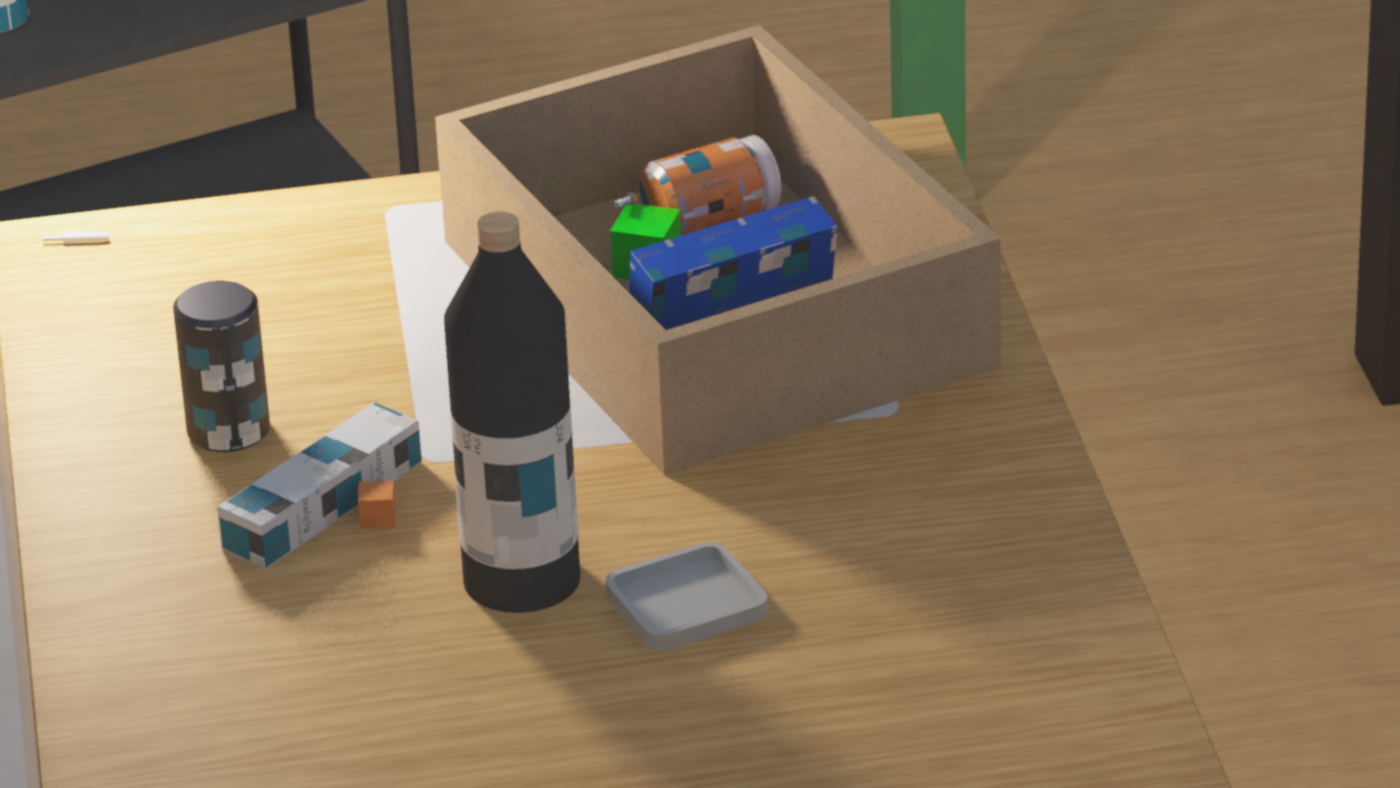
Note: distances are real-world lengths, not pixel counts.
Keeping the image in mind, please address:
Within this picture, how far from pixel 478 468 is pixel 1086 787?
1.650 ft

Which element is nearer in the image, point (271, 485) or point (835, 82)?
point (271, 485)

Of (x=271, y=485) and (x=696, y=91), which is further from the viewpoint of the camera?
(x=696, y=91)

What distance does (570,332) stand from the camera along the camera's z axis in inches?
150.74

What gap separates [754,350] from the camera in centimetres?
371.6

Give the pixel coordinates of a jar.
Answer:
(714, 183)

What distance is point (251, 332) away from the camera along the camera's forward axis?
3.735 m

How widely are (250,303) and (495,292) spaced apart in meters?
0.340

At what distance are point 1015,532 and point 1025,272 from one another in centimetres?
212.1

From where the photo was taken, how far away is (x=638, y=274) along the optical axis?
12.517 ft

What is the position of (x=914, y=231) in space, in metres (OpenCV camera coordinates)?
(0.172, -0.130, 3.885)

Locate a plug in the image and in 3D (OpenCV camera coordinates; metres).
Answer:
(79, 237), at (-0.518, -0.131, 4.048)

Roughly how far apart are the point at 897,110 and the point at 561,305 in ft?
7.726

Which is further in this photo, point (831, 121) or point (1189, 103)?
point (1189, 103)

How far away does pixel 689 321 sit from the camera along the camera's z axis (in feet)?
12.598

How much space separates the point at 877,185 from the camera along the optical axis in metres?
3.923

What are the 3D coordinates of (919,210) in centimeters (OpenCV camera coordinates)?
(17.5, -14.6, 386.5)

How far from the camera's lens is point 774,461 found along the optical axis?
3.745m

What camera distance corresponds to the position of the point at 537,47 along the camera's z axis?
6255 millimetres
